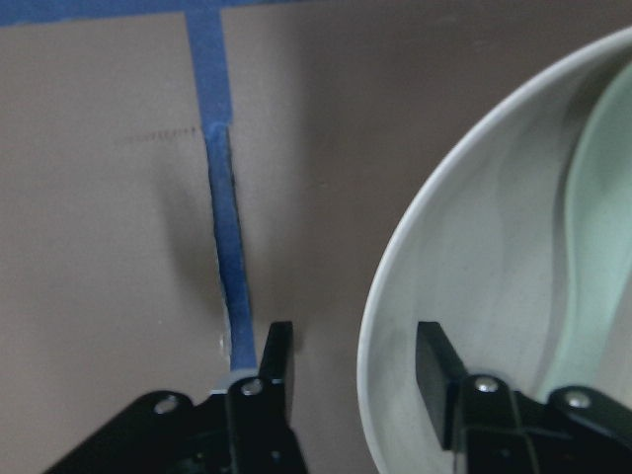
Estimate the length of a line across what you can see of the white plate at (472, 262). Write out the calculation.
Actual size ≈ 5.6 cm
Edge pixels: (399, 224), (566, 267)
Size in the image = √((566 - 399)² + (267 - 224)²) = 172 px
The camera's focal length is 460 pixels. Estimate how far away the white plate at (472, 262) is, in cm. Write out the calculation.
Depth = focal length × actual size / size in the image = 460 × 5.6 / 172 = 15.0 cm
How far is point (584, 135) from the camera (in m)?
0.137
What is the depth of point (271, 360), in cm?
12.5
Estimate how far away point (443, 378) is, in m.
0.117
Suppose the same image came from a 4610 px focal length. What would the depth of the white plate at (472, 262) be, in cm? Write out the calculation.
Depth = focal length × actual size / size in the image = 4610 × 5.6 / 172 = 150.1 cm
